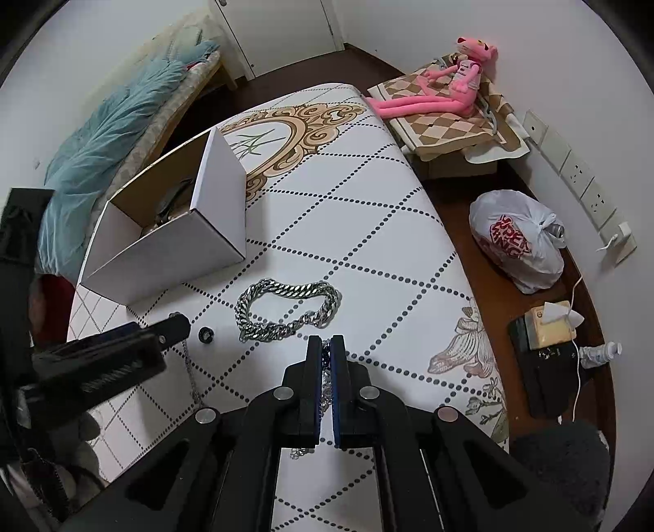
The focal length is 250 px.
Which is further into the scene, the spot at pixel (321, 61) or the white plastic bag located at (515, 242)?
The spot at pixel (321, 61).

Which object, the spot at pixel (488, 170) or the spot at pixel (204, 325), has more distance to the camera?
The spot at pixel (488, 170).

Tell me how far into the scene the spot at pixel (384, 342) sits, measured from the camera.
15.0 centimeters.

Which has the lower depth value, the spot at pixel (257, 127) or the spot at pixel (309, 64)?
The spot at pixel (257, 127).

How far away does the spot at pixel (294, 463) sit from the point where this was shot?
12.9 centimeters.

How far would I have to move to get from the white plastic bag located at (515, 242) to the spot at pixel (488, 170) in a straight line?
30.3 centimeters.

